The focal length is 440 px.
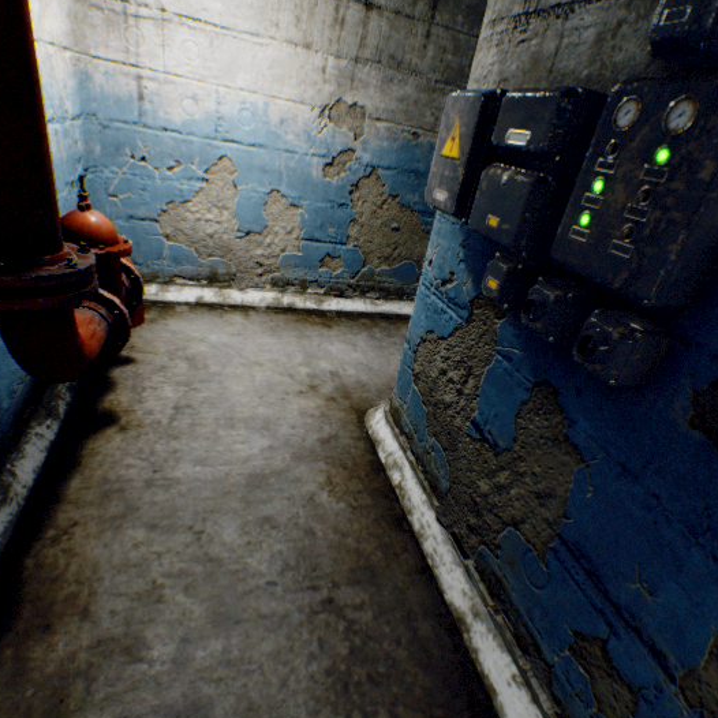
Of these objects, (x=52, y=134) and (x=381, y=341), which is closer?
(x=52, y=134)

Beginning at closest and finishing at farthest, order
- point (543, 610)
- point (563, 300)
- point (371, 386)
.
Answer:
point (563, 300), point (543, 610), point (371, 386)

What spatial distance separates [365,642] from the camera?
4.89ft

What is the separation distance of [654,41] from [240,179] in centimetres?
301

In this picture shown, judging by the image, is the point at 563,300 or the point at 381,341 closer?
the point at 563,300

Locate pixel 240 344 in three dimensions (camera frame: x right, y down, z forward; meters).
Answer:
(-0.86, -0.10, 3.21)

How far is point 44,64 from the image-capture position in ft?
7.06

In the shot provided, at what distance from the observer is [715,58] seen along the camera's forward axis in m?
0.81

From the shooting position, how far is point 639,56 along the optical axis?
102cm

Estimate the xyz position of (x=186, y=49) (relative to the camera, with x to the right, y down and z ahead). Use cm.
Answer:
(-112, -201, 291)

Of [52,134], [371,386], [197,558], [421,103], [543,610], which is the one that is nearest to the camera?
[543,610]

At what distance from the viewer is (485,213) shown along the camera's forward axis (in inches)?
51.8

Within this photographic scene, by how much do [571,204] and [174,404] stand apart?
2201 mm

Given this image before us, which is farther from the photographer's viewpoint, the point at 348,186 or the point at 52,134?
the point at 348,186

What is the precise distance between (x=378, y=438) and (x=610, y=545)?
142 cm

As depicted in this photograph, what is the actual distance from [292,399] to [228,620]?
1.38 meters

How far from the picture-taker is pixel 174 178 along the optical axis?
3.25 metres

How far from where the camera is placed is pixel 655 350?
3.06 ft

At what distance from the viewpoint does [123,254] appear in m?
2.18

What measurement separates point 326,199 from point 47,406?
2461mm

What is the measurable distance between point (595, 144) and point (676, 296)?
0.37m

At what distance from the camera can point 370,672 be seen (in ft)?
4.62

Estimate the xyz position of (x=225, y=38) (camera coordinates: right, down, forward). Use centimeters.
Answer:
(-87, -211, 294)
